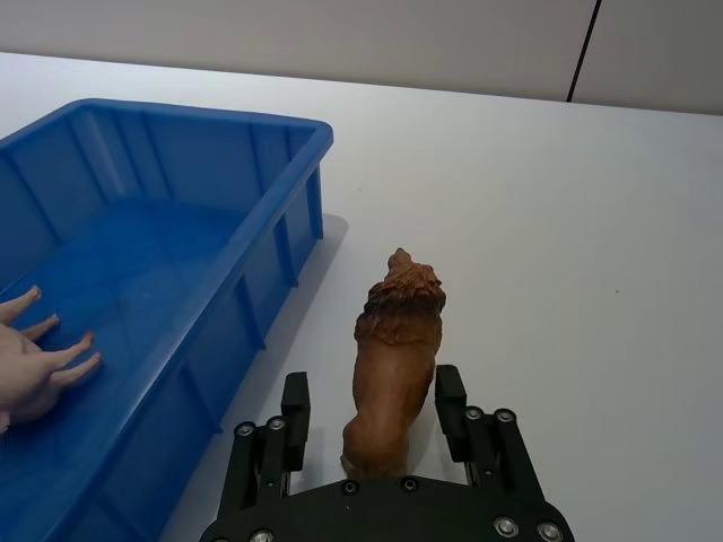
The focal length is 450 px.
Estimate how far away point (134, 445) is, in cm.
13.5
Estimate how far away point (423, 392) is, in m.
0.161
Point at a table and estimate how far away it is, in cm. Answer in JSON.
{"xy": [542, 192], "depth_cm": 33.7}
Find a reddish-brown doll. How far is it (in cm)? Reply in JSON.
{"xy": [395, 328], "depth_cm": 16.4}
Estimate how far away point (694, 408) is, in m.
0.204
